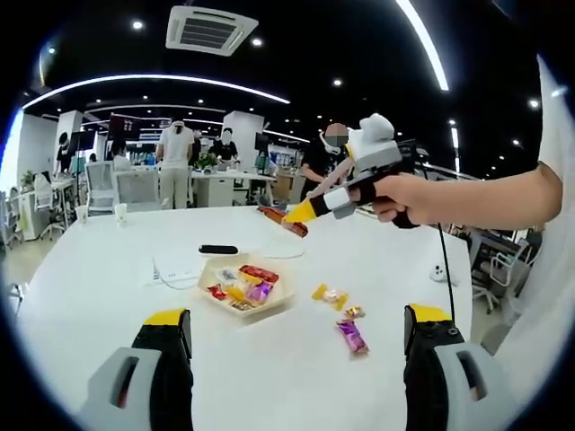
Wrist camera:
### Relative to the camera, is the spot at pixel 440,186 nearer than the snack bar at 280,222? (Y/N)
Y.

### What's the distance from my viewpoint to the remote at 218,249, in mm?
Around 526mm.

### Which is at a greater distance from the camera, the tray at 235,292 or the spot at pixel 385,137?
The tray at 235,292.

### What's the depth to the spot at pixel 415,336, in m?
Around 0.066m.

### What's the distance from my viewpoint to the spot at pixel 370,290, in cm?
Around 45.1cm.

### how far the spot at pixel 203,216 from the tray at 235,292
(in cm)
Around 57.9cm.

